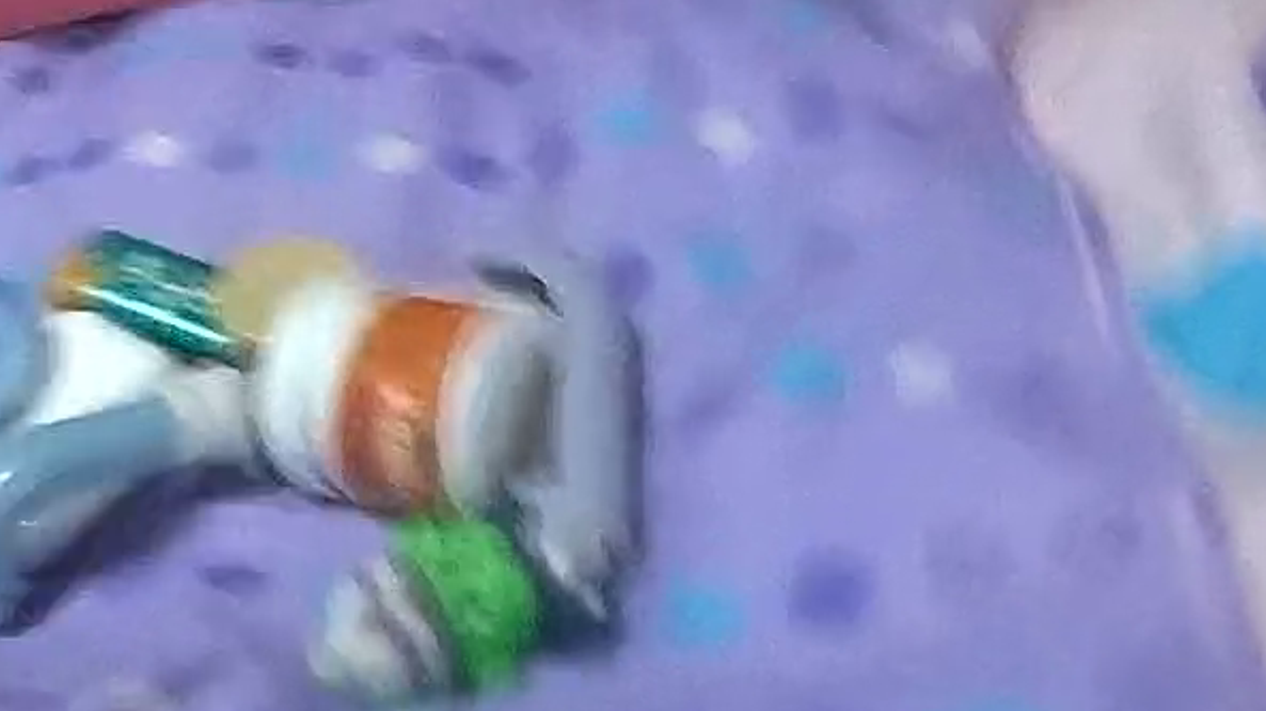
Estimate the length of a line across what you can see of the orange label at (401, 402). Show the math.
True size ≈ 3.3 cm
Opposite edges: (374, 511), (428, 298)
Size in the image = √((428 − 374)² + (511 − 298)²) = 220 px
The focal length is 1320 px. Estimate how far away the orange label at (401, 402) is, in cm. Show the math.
Distance from the camera = focal length × true size ÷ size in the image = 1320 × 3.3 ÷ 220 = 19.8 cm
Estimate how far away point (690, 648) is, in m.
0.178
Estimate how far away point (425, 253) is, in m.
0.260
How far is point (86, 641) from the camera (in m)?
0.191
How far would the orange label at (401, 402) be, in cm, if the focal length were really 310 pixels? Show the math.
Distance from the camera = focal length × true size ÷ size in the image = 310 × 3.3 ÷ 220 = 4.7 cm
